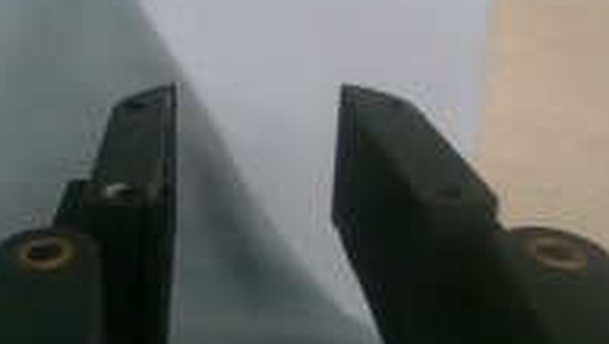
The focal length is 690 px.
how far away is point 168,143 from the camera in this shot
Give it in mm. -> 89 mm.
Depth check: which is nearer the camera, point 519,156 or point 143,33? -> Point 143,33.
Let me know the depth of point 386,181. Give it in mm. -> 86 mm.
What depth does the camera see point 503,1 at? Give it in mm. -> 193 mm.
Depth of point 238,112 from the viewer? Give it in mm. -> 139 mm.
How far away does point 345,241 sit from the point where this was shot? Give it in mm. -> 107 mm.
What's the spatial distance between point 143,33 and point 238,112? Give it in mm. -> 27 mm.
